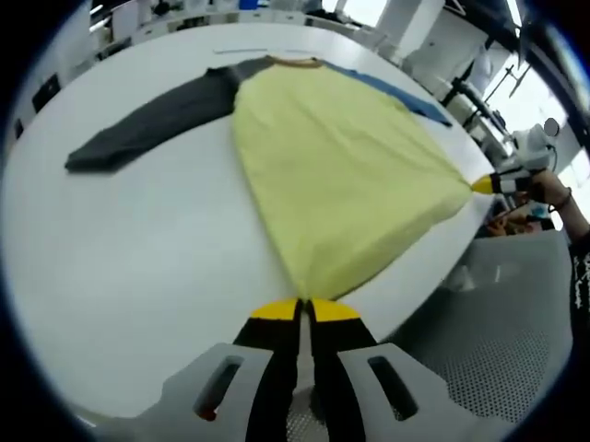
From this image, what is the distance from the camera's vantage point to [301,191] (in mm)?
168

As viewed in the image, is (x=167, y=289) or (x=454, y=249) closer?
(x=167, y=289)

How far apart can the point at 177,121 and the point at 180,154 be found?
0.059 metres

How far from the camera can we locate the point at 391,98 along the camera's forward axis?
319 millimetres

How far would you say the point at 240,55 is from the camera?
300mm

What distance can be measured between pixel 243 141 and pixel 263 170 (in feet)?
0.133

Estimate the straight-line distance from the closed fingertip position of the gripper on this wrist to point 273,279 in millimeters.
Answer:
20

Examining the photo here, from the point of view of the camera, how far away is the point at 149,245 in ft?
0.382

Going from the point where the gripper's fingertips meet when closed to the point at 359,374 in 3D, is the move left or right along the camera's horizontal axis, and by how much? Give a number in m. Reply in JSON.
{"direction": "right", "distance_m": 0.021}

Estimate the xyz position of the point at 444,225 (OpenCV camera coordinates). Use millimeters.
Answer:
(180, 11, 201)

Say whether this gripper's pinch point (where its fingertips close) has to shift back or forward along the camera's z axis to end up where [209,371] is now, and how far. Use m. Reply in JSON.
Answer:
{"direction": "back", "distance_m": 0.079}

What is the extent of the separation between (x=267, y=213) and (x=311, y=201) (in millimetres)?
39

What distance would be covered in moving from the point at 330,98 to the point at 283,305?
27.9cm

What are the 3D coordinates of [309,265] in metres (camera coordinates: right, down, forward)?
(0.005, 0.035, 0.135)

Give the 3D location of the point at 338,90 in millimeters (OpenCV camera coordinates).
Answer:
(61, -213, 278)

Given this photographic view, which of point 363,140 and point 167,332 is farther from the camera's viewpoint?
point 363,140

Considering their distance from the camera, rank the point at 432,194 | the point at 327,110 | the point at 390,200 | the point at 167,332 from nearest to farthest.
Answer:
the point at 167,332
the point at 390,200
the point at 432,194
the point at 327,110

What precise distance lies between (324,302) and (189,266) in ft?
0.313

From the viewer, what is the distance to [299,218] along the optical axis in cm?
15.6

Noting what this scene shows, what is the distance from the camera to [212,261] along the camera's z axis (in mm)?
126

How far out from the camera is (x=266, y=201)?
0.156 meters

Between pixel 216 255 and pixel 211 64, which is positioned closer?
pixel 216 255

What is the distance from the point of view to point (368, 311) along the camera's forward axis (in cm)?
13.4

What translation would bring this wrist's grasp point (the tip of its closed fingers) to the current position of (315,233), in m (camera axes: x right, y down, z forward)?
(0.013, -0.037, 0.027)

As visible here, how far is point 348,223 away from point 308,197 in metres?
0.040

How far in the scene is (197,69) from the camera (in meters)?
0.245

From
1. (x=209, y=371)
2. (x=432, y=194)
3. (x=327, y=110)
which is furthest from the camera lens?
(x=327, y=110)
